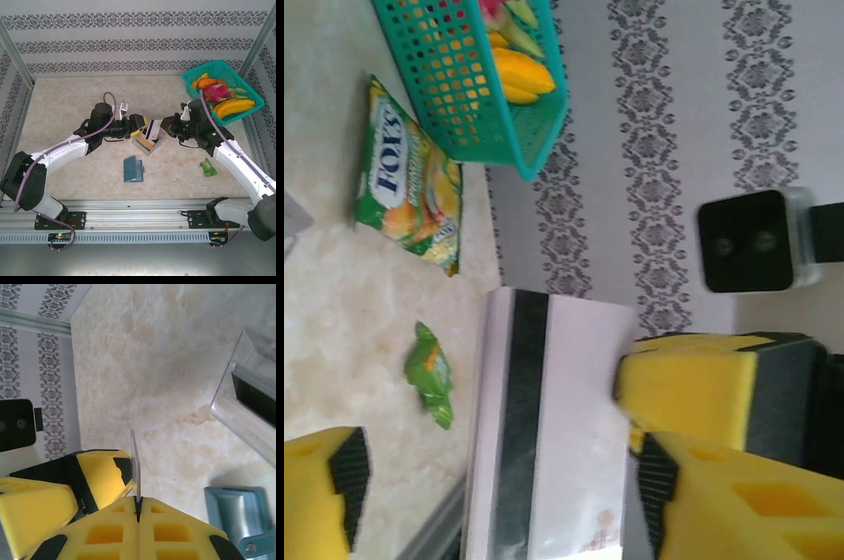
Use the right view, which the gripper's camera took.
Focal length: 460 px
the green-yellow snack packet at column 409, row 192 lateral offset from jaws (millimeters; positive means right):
-80
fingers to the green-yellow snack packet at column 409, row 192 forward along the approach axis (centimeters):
31.1
